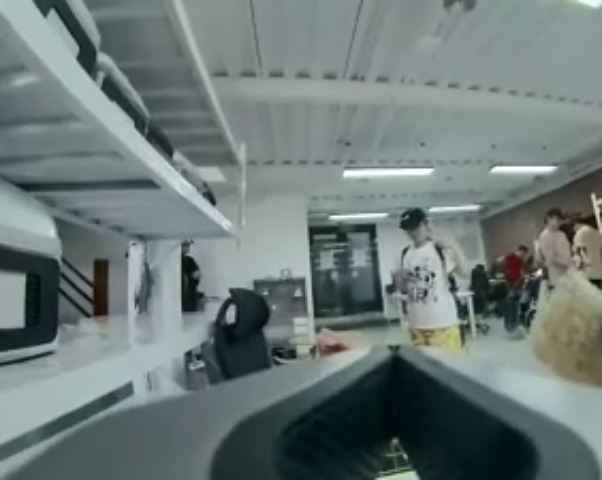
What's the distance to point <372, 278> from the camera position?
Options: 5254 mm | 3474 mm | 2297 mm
5254 mm
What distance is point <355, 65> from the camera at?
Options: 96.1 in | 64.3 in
96.1 in
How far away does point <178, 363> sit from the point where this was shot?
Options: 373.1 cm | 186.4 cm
186.4 cm
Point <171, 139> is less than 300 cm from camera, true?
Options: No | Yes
Yes
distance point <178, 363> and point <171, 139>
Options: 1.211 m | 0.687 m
1.211 m
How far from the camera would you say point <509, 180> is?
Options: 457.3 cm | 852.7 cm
457.3 cm
